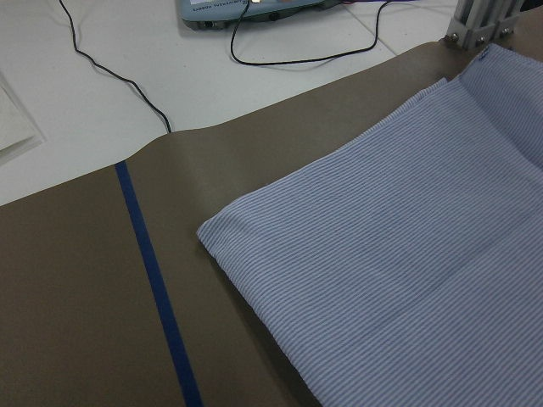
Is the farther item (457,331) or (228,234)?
(228,234)

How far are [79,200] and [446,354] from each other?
31.2 centimetres

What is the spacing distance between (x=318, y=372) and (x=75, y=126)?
0.478 m

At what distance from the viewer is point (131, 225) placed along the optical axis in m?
0.327

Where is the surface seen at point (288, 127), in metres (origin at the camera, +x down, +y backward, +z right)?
(-0.075, -0.376, 0.016)

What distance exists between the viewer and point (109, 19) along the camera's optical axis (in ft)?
2.277

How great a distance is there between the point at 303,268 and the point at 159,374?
4.78 inches

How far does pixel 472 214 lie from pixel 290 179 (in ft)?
0.482

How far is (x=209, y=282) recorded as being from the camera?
29.3cm

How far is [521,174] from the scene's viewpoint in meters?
0.327

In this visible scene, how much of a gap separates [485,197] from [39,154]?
1.729ft

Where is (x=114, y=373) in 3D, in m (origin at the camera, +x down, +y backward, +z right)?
(0.112, -0.262, -0.105)

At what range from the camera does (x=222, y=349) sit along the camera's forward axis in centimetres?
26.6

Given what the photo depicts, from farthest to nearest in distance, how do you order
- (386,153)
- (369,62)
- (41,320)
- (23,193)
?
1. (369,62)
2. (23,193)
3. (386,153)
4. (41,320)

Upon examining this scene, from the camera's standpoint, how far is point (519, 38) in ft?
1.385

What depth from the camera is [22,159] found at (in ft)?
1.707

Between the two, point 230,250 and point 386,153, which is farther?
point 386,153

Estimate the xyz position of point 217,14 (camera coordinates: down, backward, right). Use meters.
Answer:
(-0.305, -0.629, -0.087)

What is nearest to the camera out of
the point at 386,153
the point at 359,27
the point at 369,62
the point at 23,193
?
the point at 386,153

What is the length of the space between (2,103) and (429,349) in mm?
644

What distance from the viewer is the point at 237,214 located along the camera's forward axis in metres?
0.322

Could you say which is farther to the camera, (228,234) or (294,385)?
(228,234)

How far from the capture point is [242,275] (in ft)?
0.965
